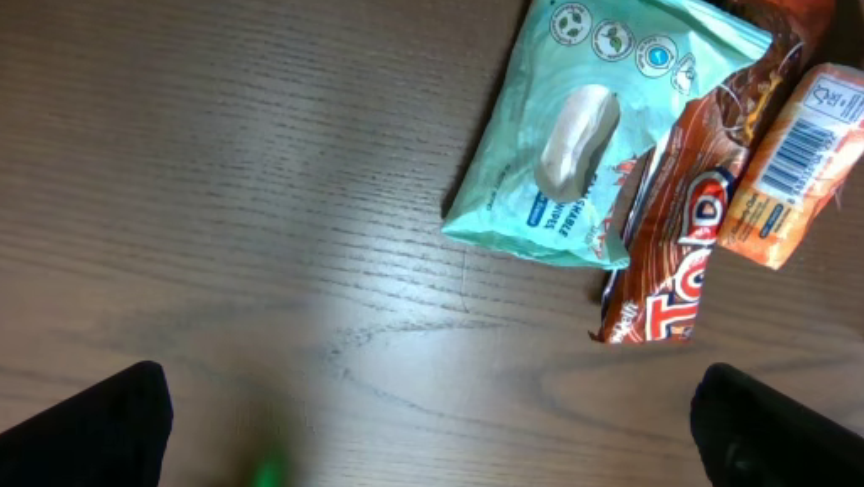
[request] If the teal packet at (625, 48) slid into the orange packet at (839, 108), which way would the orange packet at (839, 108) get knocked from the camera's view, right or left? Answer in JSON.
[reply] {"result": "right"}
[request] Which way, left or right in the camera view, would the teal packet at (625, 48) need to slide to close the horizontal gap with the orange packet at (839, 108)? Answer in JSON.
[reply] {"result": "right"}
